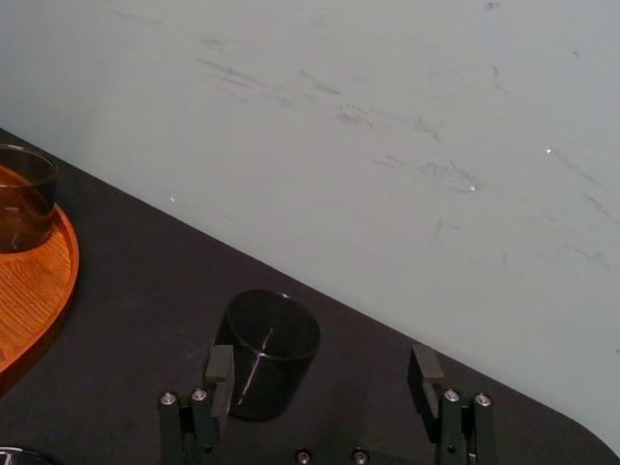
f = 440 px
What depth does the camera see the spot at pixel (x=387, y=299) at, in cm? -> 44.3 cm
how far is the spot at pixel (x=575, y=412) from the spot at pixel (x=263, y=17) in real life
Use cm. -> 47.8 cm
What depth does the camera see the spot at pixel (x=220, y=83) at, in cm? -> 41.4 cm
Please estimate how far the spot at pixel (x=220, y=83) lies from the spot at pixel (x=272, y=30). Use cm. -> 7.1 cm
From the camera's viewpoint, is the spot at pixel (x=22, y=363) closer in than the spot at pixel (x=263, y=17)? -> yes
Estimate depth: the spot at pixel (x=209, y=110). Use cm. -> 42.7 cm
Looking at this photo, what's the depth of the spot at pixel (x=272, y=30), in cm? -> 38.4 cm
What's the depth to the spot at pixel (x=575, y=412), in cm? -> 43.0 cm
